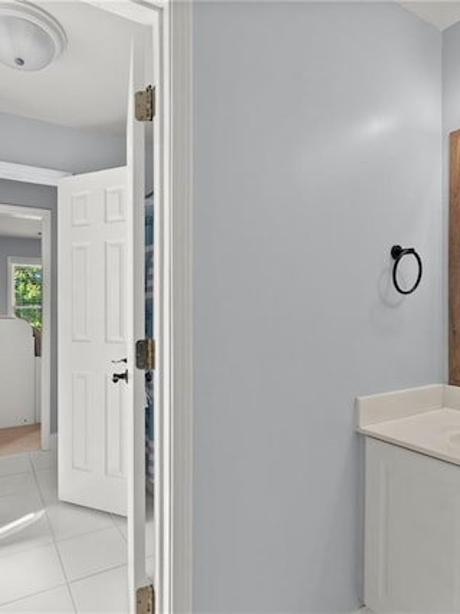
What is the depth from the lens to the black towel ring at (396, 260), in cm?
162.5
